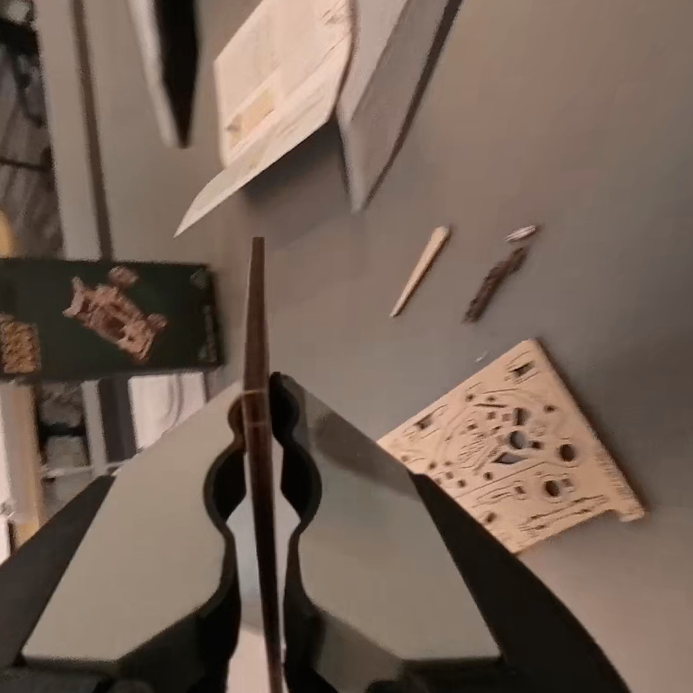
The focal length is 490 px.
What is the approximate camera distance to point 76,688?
0.048 metres

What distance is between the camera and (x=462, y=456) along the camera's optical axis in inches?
10.72

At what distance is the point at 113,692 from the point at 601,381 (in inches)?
9.17

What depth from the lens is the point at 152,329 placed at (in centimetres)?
40.0

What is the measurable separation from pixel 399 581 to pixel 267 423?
0.038 metres

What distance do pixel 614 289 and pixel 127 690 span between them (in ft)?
0.786

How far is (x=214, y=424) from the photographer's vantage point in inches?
4.12

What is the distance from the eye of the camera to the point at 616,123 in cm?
24.2

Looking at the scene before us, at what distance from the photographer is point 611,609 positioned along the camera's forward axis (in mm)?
224

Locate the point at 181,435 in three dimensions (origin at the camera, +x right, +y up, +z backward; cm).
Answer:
(-3.6, -2.0, -10.0)

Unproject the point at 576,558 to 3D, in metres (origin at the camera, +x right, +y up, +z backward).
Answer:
(0.106, -0.101, -0.235)

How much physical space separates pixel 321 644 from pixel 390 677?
0.011 m

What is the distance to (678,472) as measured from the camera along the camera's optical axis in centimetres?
21.5

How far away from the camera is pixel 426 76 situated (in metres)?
0.122

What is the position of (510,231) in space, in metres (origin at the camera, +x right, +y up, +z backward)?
(0.076, 0.051, -0.268)

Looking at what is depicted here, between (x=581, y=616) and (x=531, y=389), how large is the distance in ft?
0.358

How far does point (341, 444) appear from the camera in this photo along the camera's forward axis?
0.103 metres
